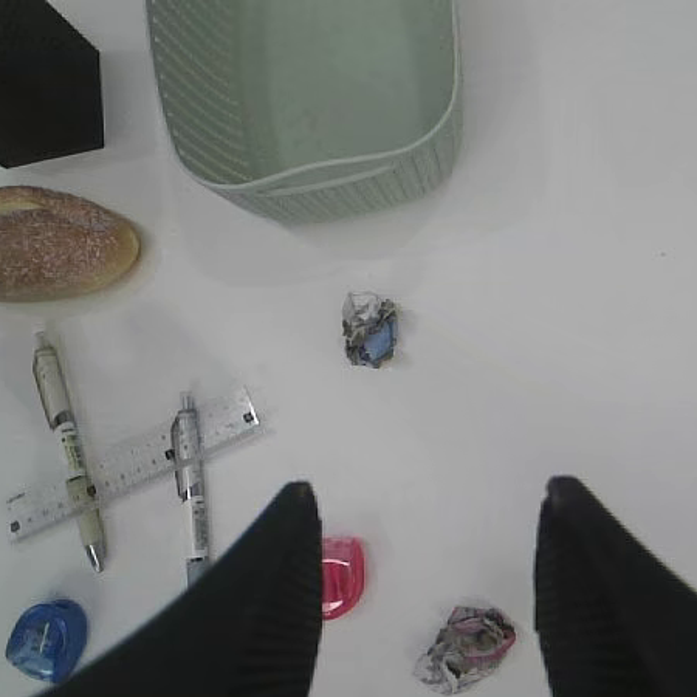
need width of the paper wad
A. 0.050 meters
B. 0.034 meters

B

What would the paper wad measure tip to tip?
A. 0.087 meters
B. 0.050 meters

B

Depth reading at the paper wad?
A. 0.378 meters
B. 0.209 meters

A

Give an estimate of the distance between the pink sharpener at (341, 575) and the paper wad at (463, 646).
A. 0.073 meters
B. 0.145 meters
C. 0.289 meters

A

